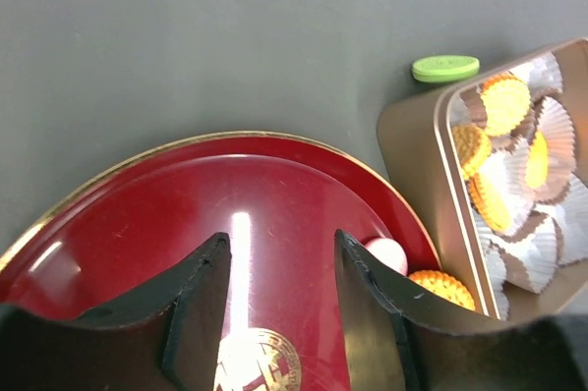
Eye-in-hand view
[request] If the orange cookie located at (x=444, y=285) were stacked directly on top of the gold emblem, which way would the orange cookie have to shift sideways in the image: left or right?
[reply] left
[request] Would the gold emblem have to shift left in the image to move horizontally toward the orange cookie?
[reply] no
